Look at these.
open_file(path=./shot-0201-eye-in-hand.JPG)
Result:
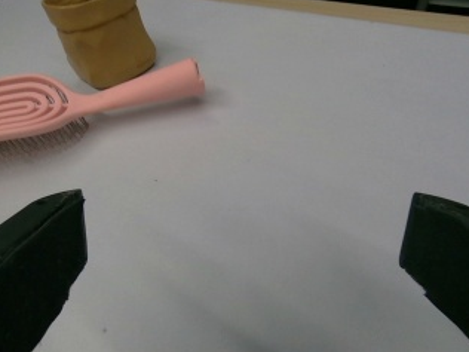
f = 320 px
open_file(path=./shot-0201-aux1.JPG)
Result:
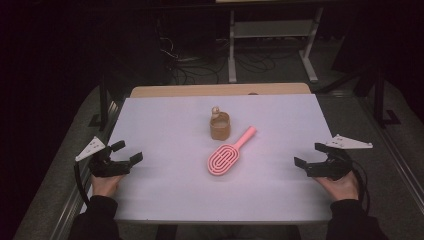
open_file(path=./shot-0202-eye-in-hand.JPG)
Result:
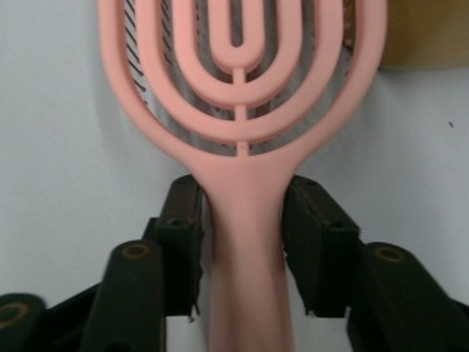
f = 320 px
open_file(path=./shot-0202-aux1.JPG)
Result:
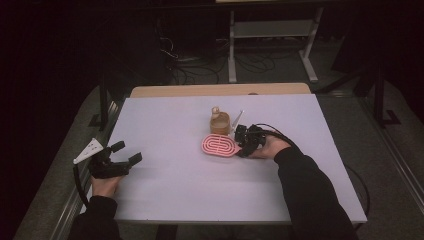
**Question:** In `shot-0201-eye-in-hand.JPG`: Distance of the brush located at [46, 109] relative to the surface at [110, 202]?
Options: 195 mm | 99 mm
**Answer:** 99 mm

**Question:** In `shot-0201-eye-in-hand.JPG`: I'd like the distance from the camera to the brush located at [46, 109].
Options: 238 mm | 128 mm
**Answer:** 238 mm

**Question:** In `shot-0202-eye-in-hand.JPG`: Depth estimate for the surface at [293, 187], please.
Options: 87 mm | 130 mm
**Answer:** 87 mm

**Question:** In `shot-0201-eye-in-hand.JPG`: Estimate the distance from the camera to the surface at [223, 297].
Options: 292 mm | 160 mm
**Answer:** 160 mm

